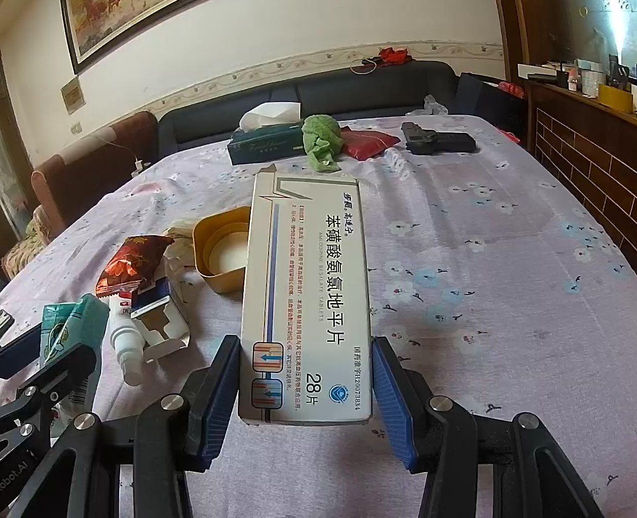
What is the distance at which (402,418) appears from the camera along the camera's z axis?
7.1 cm

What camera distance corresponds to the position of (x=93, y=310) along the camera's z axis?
5.90 inches

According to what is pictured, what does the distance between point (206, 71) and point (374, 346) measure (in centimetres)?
210.0

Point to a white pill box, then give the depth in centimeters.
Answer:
[307, 298], 12.1 centimeters

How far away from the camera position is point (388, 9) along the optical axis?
1255mm

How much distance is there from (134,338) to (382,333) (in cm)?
17.0

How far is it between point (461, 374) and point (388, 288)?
3.52 inches

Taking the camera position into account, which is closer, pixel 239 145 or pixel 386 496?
pixel 386 496

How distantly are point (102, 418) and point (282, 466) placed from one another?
136 millimetres

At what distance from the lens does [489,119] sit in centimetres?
108.4

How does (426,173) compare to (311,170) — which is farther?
(311,170)

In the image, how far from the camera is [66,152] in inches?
47.64

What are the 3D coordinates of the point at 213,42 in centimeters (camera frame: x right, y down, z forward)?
(-64.0, -136.9, 151.0)

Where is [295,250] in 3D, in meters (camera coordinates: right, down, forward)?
(-0.010, -0.004, 0.129)

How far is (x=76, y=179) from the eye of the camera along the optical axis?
4.187 ft

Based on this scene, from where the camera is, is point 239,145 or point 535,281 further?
point 239,145

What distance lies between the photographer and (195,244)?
0.806ft

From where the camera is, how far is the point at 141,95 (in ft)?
5.82
